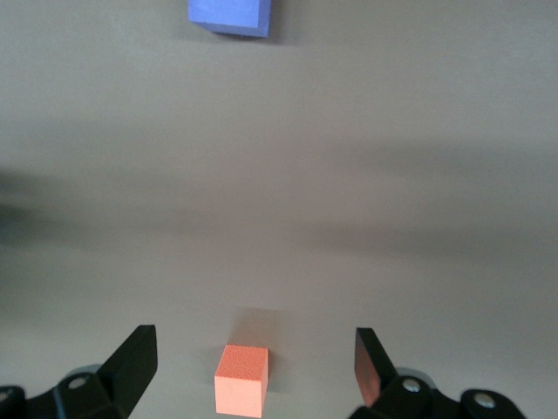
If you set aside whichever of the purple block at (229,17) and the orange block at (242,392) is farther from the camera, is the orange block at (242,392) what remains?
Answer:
no
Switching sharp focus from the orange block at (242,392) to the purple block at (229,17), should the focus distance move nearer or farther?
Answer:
nearer
